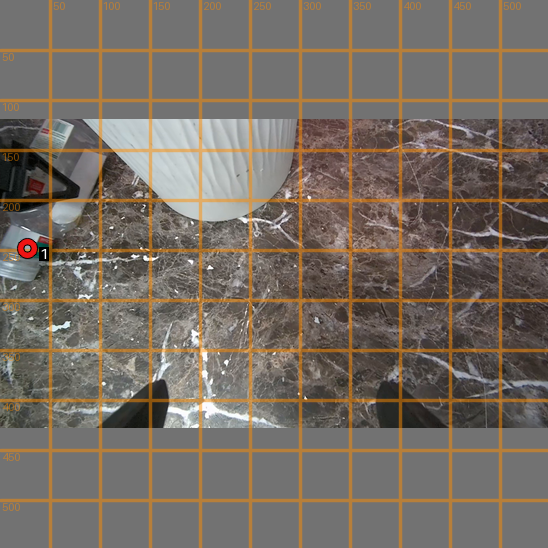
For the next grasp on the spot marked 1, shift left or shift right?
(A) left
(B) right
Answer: A
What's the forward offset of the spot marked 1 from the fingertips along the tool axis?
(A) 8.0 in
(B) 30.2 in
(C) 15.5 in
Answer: A
